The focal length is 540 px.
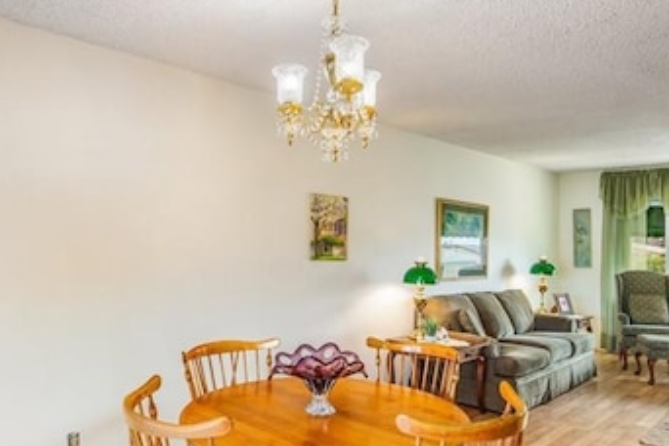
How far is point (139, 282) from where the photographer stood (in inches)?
118

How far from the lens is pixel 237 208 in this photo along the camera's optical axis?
354 cm

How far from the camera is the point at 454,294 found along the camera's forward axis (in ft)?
18.1

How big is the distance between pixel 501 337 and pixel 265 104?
3298mm

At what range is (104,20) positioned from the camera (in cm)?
267

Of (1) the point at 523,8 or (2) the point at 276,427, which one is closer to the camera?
(2) the point at 276,427

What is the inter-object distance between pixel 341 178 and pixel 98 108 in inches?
77.0

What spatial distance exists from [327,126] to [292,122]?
0.17 metres

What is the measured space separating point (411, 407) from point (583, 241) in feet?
20.4

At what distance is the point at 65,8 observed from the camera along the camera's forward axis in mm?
2548

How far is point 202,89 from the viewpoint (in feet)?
11.2

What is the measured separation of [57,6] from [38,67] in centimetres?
37

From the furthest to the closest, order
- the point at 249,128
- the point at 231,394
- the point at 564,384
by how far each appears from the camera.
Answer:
1. the point at 564,384
2. the point at 249,128
3. the point at 231,394

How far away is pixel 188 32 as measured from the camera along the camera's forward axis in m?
2.82

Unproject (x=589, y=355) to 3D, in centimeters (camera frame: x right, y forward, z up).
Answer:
(271, 576, -144)

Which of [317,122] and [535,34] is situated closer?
[317,122]

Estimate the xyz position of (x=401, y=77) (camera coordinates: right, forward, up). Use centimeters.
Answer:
(41, 360, 89)

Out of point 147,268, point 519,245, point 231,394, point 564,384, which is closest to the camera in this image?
point 231,394

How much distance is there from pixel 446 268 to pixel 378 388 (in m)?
3.42

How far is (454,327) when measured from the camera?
4961 millimetres

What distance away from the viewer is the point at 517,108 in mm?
4385

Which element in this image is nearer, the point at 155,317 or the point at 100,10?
the point at 100,10

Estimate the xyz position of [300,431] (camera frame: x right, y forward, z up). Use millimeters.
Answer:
(-117, 1708, -699)
